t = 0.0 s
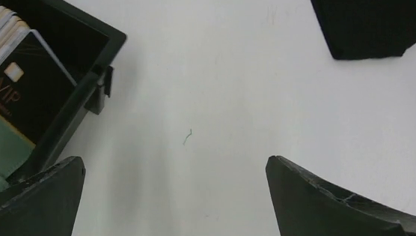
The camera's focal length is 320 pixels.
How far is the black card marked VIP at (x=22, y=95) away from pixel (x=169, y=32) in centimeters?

16.2 centimeters

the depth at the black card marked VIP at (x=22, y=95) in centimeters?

20.3 centimeters

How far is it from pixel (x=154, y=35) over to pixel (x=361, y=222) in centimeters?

27.6 centimeters

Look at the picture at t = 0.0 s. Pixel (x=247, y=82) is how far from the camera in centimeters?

33.3 centimeters

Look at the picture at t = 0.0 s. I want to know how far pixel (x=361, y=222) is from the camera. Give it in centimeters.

7.8 centimeters

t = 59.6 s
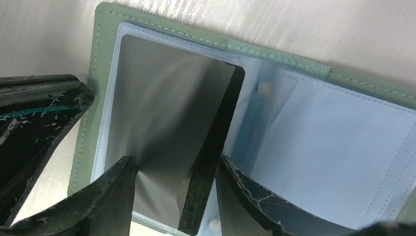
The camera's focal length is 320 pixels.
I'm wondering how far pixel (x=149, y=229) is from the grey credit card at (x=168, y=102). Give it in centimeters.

7.1 centimeters

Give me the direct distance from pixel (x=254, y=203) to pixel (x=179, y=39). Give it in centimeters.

8.0 centimeters

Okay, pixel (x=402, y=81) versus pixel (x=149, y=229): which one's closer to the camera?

pixel (x=402, y=81)

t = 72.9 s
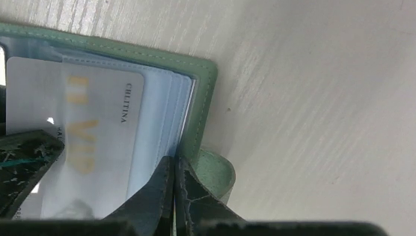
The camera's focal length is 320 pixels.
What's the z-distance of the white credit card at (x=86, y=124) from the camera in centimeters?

14.2 centimeters

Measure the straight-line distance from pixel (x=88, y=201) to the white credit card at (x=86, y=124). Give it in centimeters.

4.1 centimeters

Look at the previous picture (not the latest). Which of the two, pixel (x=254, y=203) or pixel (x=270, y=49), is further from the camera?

pixel (x=270, y=49)

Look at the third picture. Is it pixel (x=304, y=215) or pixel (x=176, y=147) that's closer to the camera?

pixel (x=176, y=147)

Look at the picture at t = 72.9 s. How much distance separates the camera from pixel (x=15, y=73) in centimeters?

13.0 centimeters

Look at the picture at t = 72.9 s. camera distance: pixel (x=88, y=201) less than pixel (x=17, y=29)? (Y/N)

N

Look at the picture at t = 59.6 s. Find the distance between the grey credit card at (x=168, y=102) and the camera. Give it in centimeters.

14.5 centimeters

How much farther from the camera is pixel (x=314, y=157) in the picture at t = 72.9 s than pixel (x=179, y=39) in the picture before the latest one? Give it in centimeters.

2.2 centimeters

